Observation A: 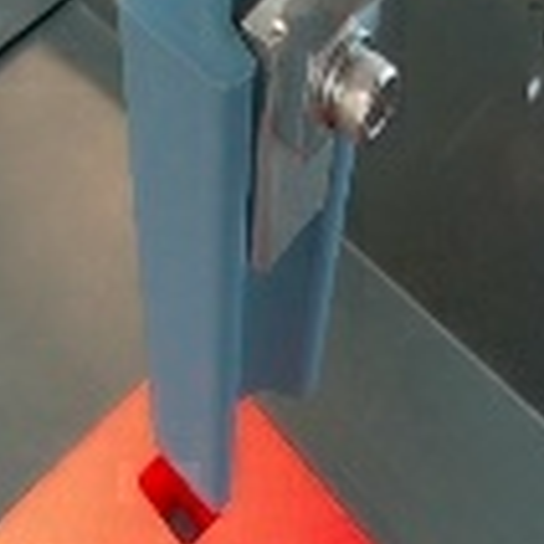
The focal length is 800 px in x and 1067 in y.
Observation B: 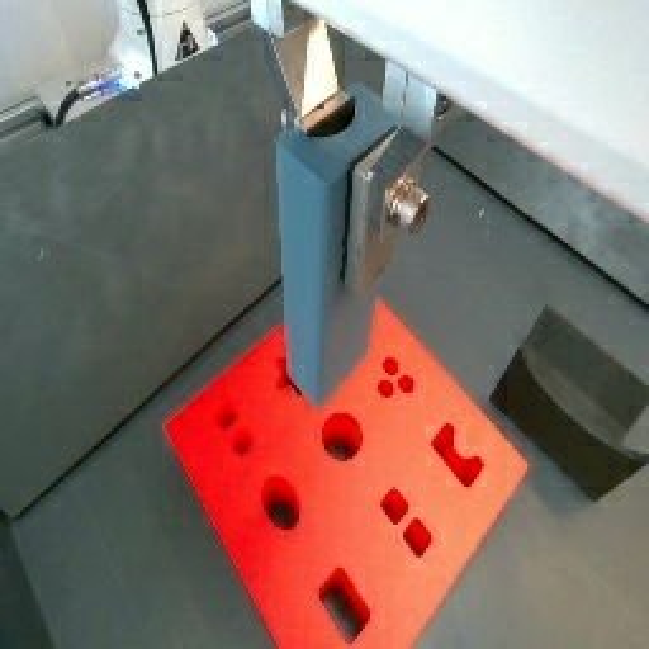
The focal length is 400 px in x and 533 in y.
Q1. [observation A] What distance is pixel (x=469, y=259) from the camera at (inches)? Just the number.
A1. 17.4

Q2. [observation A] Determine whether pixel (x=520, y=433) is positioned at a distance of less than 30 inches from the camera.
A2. yes

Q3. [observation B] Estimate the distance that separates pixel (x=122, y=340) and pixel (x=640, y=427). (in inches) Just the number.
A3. 21.0

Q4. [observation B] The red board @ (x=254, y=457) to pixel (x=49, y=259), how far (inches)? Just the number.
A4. 7.9

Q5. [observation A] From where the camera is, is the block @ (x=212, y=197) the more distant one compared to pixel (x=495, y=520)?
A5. no

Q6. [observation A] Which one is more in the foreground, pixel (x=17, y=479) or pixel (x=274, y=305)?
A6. pixel (x=274, y=305)

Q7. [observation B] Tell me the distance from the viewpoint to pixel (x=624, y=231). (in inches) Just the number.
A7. 19.9

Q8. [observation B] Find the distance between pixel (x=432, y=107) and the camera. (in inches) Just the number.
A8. 4.1

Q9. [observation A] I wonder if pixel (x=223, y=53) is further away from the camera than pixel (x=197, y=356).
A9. no

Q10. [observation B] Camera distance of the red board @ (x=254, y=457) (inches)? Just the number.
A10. 13.4

